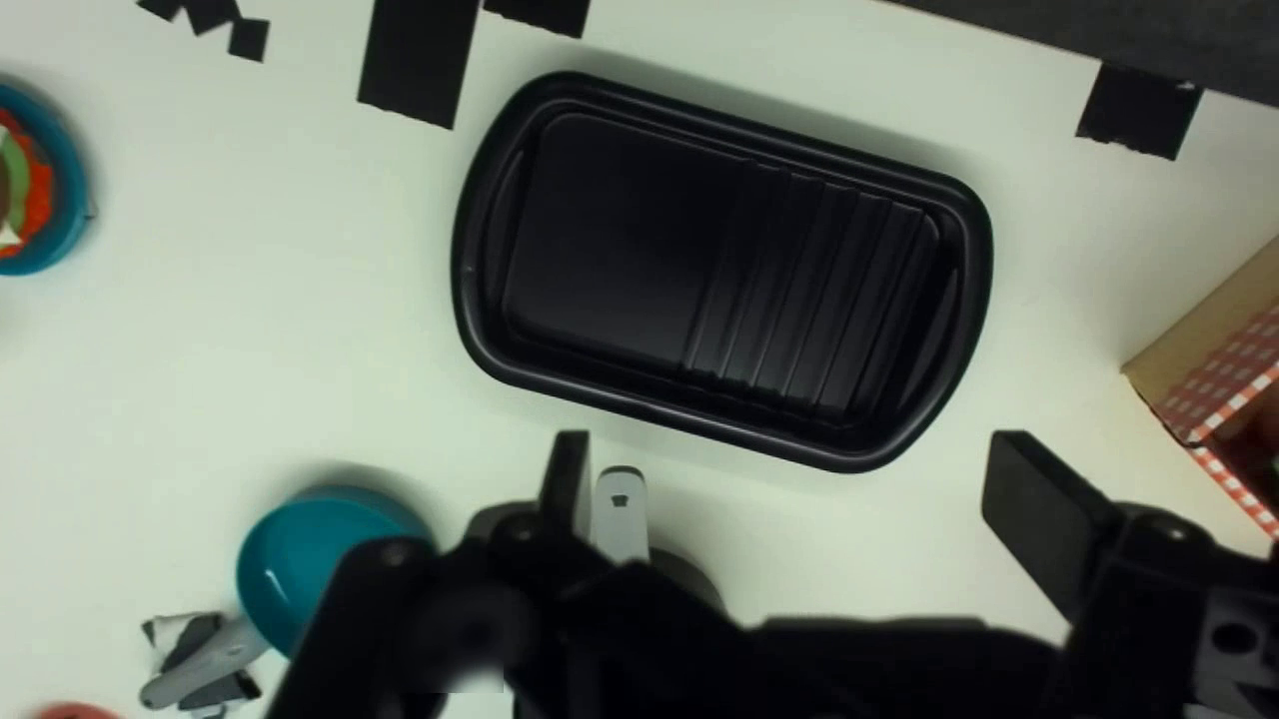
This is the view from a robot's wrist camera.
<question>In this image, is the large black ridged tray narrower than 2.9 in? Return a boolean.</question>
<answer>False</answer>
<question>How long is the large black ridged tray physically?</question>
<answer>About 10 in.</answer>
<question>Which one is closer to the lens, the large black ridged tray or the pan, in this image?</question>
<answer>The large black ridged tray.</answer>
